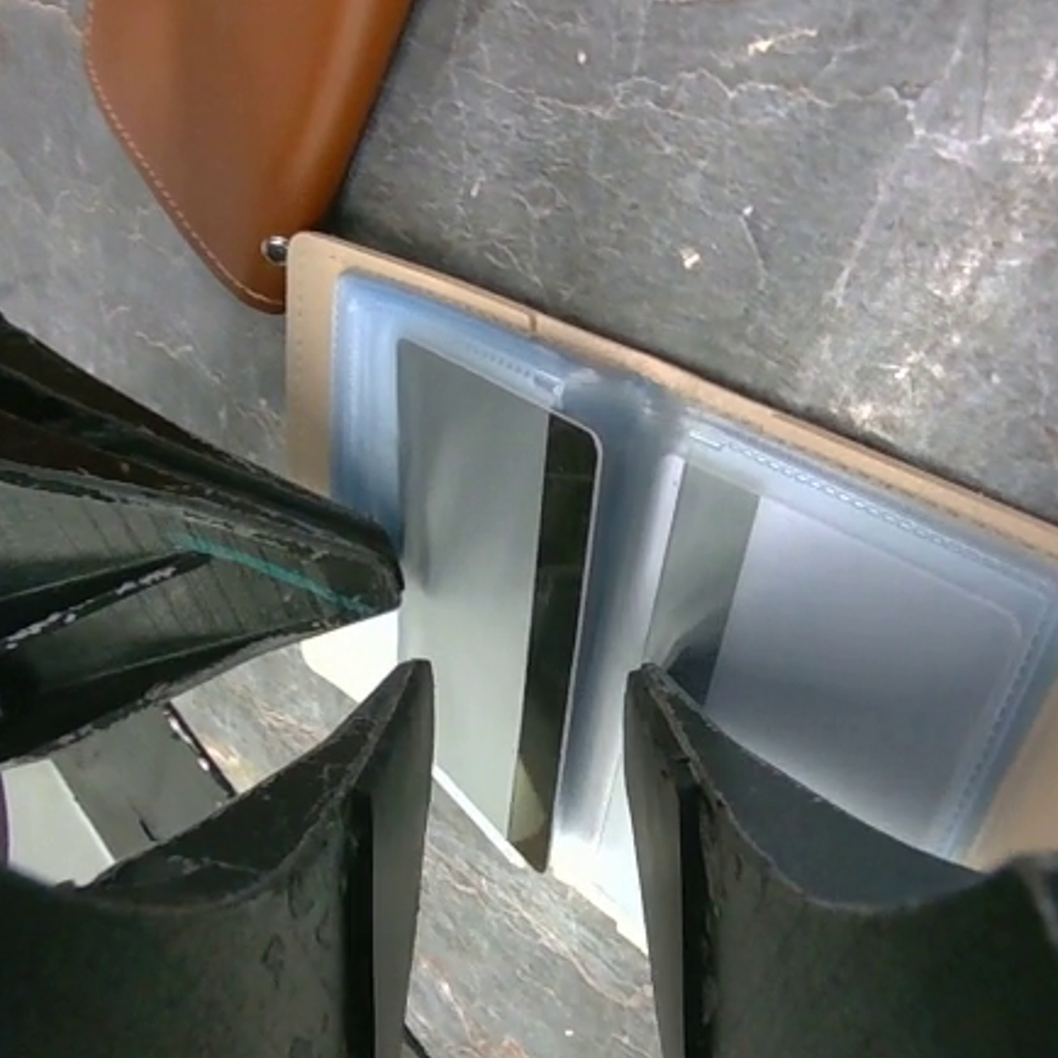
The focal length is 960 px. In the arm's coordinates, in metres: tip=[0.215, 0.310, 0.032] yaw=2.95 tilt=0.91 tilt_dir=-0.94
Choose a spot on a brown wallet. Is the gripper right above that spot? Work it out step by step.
Brown wallet: pixel (232, 86)
Going straight down, the gripper lands at: (590, 654)
Offset right in the image ≈ -0.075 m
Offset up in the image ≈ 0.094 m
Image right, in the arm's axes = (cos(yaw), sin(yaw)) = (cos(2.95), sin(2.95)) = (-0.982, 0.190)
Image up, in the arm's axes = (-sin(yaw), cos(yaw)) = (-0.190, -0.982)
Move = offset right × image right + offset up × image up = -0.075 × (-0.982, 0.190) + 0.094 × (-0.190, -0.982) = (0.056, -0.107) m
Target = tip + move = (0.215, 0.310) + (0.056, -0.107) = (0.271, 0.203) m
Distance to move = √(0.056² + (-0.107)²) = 0.121 m
Lined up (within 0.02 m)? 0.121 ≥ 0.02, so no
